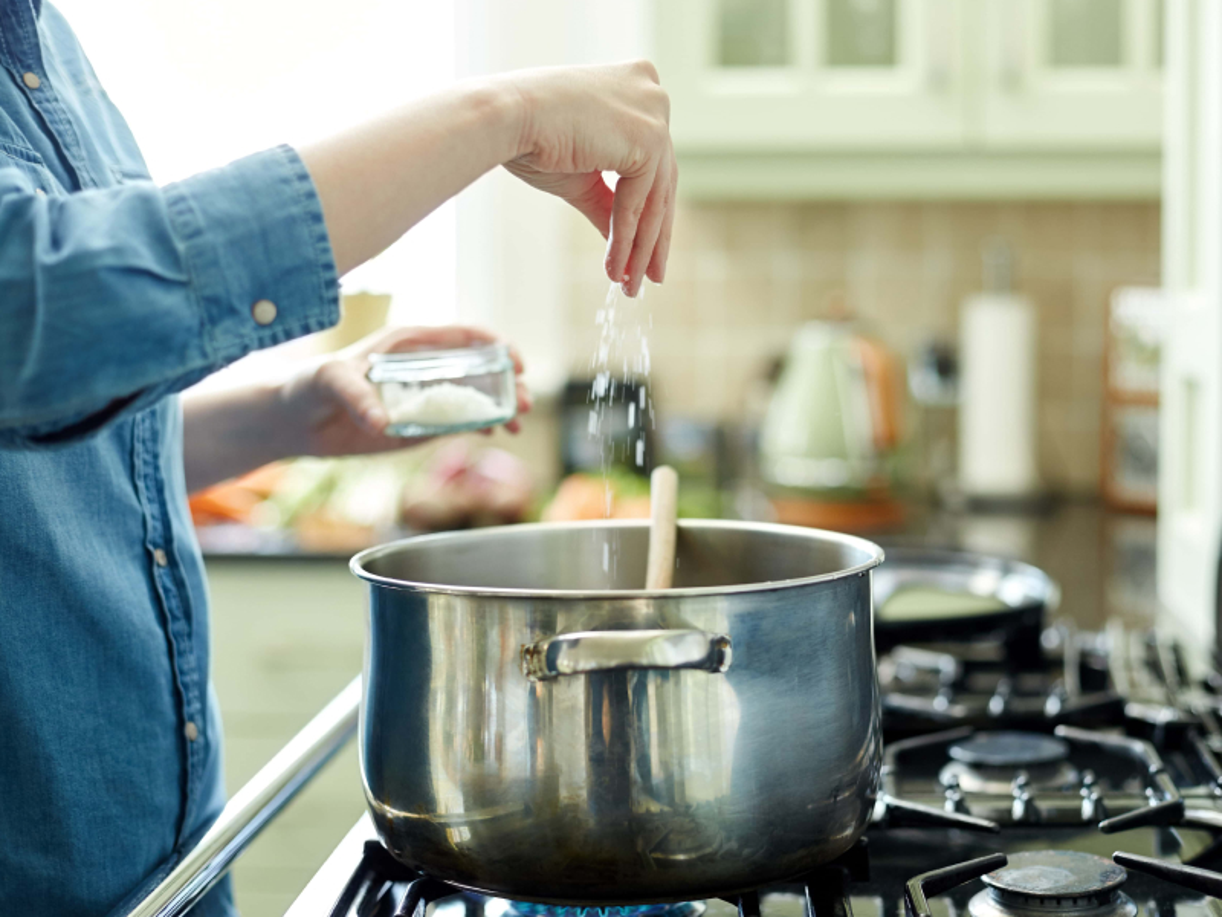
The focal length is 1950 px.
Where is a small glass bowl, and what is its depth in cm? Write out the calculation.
Position in the image: (445, 388)
Endpoints: (378, 392), (517, 387)
Apparent span = √((517 - 378)² + (392 - 387)²) = 139 px
Real span ≈ 8.1 cm
Distance = focal length × real span / apparent span = 1950 × 8.1 / 139 = 113.6 cm
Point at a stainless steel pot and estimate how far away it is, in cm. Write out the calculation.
Position in the image: (617, 709)
Endpoints: (361, 714), (874, 705)
Apparent span = √((874 - 361)² + (714 - 705)²) = 513 px
Real span ≈ 23.0 cm
Distance = focal length × real span / apparent span = 1950 × 23.0 / 513 = 87.4 cm
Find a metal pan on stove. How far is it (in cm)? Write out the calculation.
Position in the image: (955, 596)
Endpoints: (874, 599), (1059, 593)
Apparent span = √((1059 - 874)² + (599 - 593)²) = 185 px
Real span ≈ 12.9 cm
Distance = focal length × real span / apparent span = 1950 × 12.9 / 185 = 136.0 cm
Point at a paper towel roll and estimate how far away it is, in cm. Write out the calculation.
Position in the image: (998, 398)
Endpoints: (998, 294), (999, 497)
Apparent span = √((999 - 998)² + (497 - 294)²) = 203 px
Real span ≈ 24.2 cm
Distance = focal length × real span / apparent span = 1950 × 24.2 / 203 = 232.5 cm
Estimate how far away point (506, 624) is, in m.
0.866
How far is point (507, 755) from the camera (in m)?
0.871
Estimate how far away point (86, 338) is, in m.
0.814
